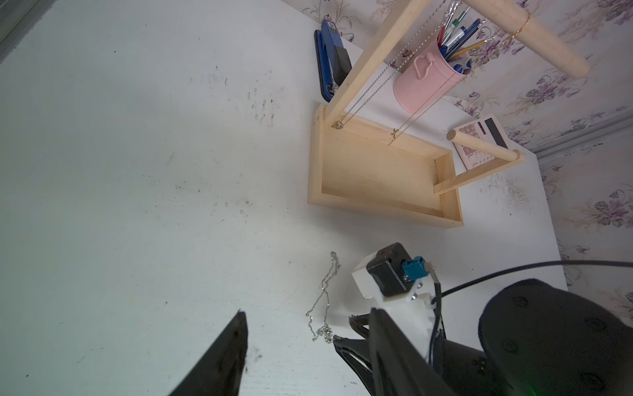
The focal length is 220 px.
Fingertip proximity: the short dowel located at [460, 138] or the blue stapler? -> the short dowel
